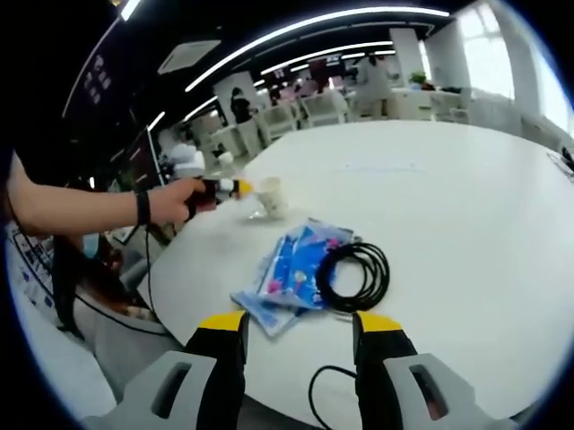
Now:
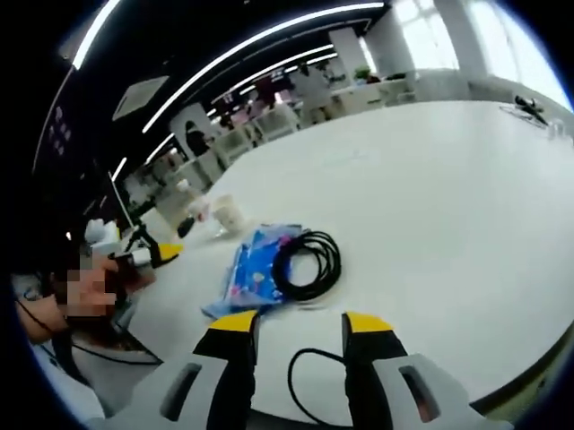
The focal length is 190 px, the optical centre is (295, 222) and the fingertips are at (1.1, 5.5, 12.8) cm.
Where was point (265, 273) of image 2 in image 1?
[307, 274]
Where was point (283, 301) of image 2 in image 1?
[322, 308]
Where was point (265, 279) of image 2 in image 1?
[307, 280]
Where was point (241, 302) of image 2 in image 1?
[279, 300]
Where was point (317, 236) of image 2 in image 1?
[368, 249]
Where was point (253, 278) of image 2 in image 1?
[295, 276]
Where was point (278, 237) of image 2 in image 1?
[326, 238]
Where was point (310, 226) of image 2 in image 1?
[360, 233]
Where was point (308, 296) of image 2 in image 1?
[348, 308]
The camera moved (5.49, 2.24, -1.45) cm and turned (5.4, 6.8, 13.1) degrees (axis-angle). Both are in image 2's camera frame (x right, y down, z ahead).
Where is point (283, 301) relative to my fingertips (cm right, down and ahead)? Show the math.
Same point in image 1: (322, 308)
Lens distortion: too large to triangulate
Estimated depth ≈ 25.3 cm
Right of the camera ≈ -1.7 cm
Down from the camera ≈ 11.2 cm
From the fingertips = (right, down, depth) − fingertips = (-1.7, 11.2, 25.3) − (1.1, 5.5, 12.8) = (-2.8, 5.7, 12.5) cm
Is that point where the fingertips would close? no
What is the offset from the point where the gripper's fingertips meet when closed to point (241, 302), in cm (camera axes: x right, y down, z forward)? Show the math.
Same point in image 1: (279, 300)
Lens distortion: too large to triangulate
Estimated depth ≈ 24.7 cm
Right of the camera ≈ -7.8 cm
Down from the camera ≈ 11.4 cm
From the fingertips = (right, down, depth) − fingertips = (-7.8, 11.4, 24.7) − (1.1, 5.5, 12.8) = (-8.9, 5.9, 11.9) cm
Is that point where the fingertips would close? no
